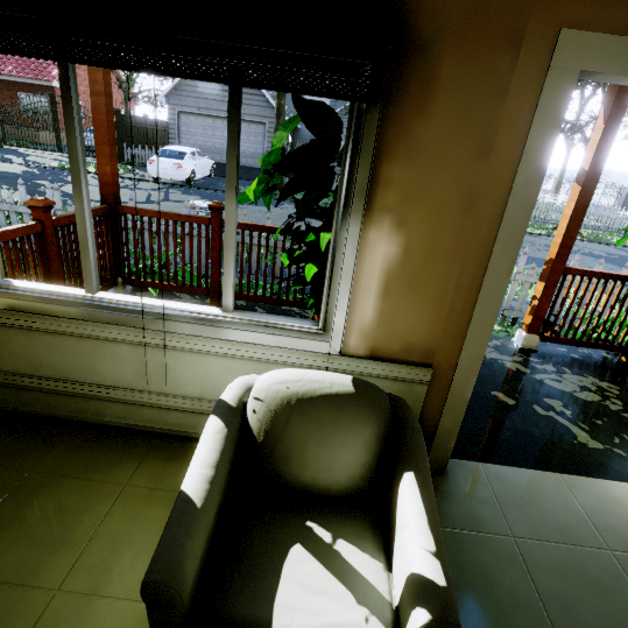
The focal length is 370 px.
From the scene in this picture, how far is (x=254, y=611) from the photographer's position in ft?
3.57

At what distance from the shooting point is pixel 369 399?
1.43m

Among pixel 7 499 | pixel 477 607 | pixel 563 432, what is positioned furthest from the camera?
pixel 563 432

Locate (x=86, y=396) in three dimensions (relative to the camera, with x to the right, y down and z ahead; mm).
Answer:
(-1320, 476, 2216)

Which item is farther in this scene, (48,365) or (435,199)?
(48,365)

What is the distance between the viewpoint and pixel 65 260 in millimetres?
3168

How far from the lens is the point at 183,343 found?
203 cm

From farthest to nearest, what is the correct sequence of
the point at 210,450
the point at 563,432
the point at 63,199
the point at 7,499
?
the point at 63,199, the point at 563,432, the point at 7,499, the point at 210,450

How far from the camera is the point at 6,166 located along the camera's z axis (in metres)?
15.2

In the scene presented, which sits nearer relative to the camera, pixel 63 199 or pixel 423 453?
pixel 423 453

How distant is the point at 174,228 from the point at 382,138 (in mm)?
2729

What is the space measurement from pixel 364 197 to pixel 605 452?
2.53 meters

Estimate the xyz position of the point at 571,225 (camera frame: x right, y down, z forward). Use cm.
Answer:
(239, -83, 338)

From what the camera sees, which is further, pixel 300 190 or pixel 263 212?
pixel 263 212

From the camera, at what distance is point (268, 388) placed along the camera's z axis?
1.45 meters

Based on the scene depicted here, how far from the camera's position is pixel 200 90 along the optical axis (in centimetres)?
1999

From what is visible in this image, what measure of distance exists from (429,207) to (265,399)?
3.61ft

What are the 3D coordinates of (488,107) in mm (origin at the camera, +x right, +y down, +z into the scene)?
(720, -851, 1490)

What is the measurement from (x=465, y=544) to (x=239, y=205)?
13.0m

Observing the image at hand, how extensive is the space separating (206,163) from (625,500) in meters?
19.3

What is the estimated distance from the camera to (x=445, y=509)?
203 cm

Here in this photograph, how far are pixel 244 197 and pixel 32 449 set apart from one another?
2137mm

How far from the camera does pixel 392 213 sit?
169 cm
